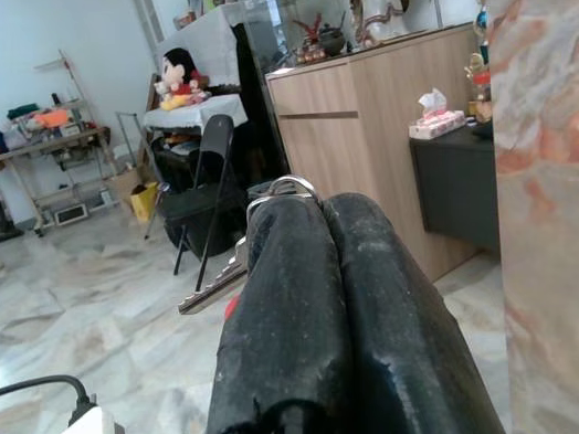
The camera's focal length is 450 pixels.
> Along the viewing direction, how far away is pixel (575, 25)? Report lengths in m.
~0.346 m
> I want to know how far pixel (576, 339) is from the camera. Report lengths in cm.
~46.8 cm
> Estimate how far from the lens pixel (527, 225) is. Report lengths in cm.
~46.7 cm
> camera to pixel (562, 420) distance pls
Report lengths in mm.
~536 mm
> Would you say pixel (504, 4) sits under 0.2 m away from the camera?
No
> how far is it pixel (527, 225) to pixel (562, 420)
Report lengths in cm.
~26.1 cm
